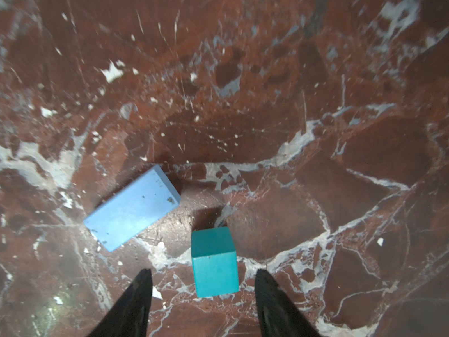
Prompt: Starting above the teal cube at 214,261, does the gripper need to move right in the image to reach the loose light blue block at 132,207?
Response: no

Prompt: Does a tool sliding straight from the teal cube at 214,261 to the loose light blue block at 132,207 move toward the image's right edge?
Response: no

